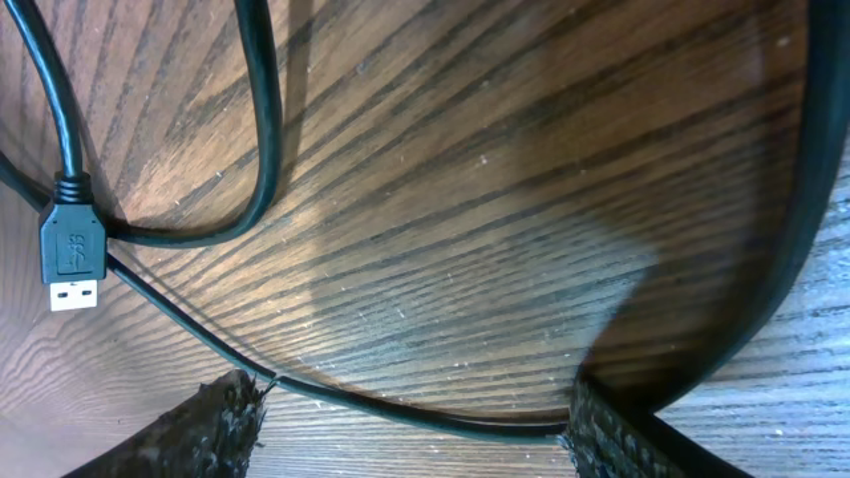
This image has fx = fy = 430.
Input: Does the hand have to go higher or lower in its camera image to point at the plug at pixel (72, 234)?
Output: up
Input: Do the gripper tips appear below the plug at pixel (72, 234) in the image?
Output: yes
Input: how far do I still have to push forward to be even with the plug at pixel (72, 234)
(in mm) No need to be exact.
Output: 45
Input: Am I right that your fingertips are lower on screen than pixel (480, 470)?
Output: no
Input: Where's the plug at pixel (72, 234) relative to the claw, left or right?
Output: left
